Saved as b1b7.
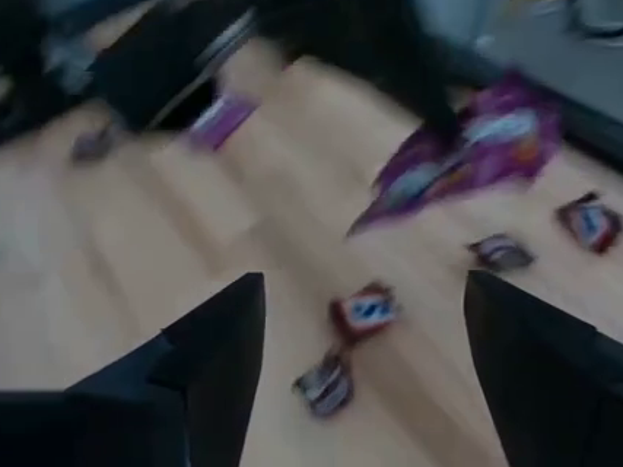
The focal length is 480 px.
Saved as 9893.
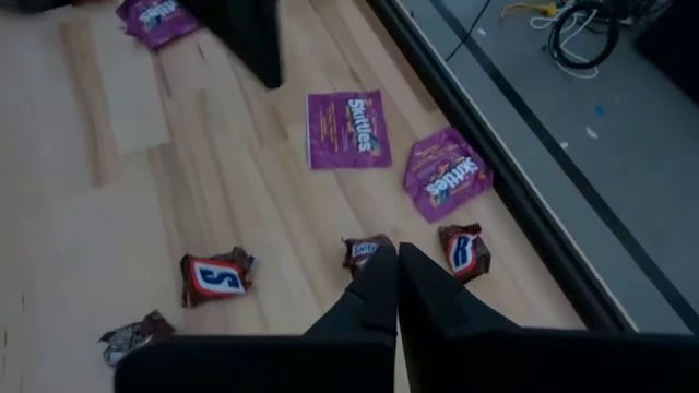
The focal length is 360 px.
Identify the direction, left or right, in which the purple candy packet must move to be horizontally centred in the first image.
left
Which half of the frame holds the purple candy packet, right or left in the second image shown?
left
